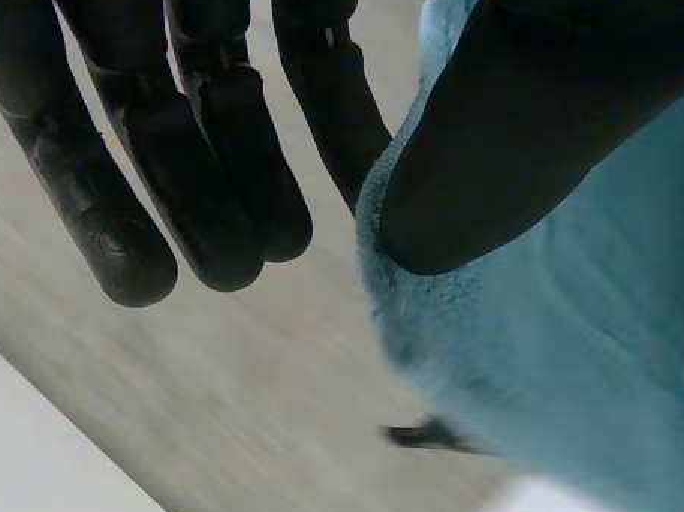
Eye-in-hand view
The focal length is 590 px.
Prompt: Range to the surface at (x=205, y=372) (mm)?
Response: 587 millimeters

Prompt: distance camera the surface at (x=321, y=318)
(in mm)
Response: 591 millimeters

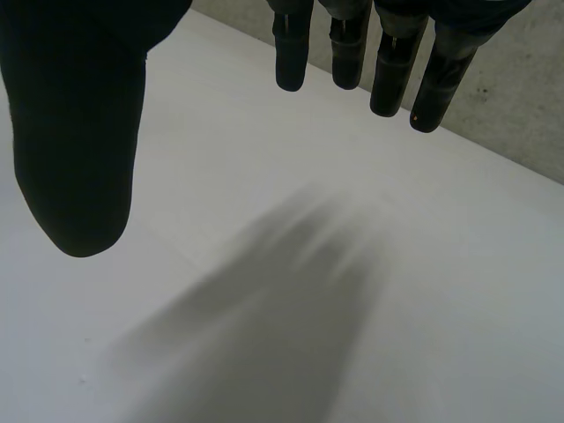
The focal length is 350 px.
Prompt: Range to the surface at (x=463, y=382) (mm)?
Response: 202 millimeters

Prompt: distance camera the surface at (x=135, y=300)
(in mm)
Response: 185 millimeters

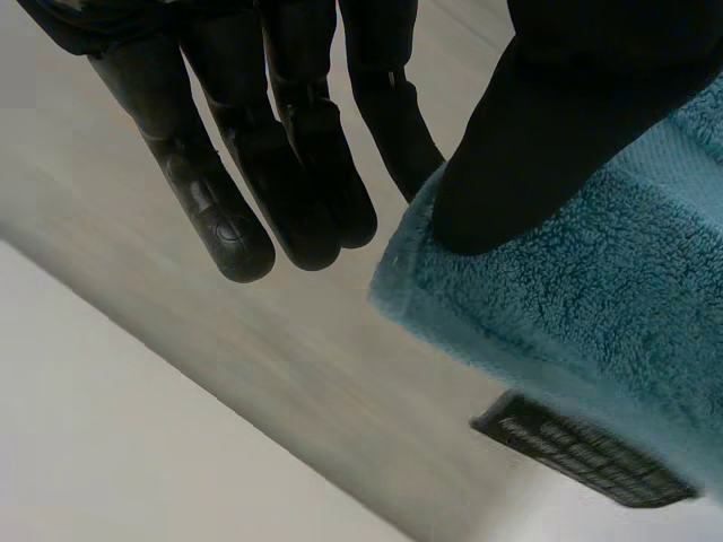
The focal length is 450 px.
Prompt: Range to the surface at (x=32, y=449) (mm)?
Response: 454 millimeters

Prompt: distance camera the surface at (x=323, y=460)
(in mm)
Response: 617 millimeters

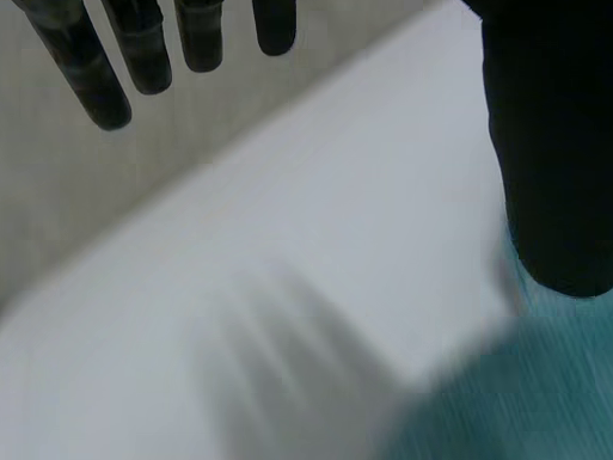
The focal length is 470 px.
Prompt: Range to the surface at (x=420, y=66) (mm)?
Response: 554 millimeters

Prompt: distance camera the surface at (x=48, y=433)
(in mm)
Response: 359 millimeters

